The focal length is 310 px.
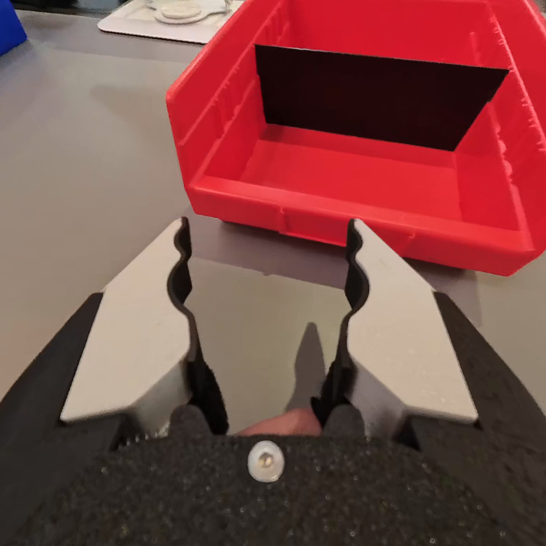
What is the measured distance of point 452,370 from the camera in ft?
0.229

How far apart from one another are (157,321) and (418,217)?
0.153 metres

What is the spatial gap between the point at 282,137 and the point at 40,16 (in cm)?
51.3

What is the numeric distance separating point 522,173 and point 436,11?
0.236m

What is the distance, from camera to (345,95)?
0.839 feet

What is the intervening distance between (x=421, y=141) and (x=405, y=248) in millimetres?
155

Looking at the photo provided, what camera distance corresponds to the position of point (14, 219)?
9.65 inches

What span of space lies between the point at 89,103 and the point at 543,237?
16.82 inches

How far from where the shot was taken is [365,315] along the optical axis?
83mm

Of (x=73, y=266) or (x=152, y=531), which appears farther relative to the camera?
(x=73, y=266)

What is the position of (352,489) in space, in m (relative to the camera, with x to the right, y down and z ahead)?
(0.012, 0.032, 0.049)

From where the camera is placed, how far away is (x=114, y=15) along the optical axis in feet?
1.496

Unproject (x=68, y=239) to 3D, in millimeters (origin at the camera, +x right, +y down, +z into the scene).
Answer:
(-157, -27, 234)

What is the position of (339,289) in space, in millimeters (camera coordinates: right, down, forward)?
(46, 10, 211)

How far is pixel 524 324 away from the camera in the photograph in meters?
0.198

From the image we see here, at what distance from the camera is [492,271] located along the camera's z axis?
182 millimetres

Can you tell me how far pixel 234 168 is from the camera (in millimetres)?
246

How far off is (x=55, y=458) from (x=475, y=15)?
17.33 inches

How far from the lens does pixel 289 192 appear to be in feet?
0.605
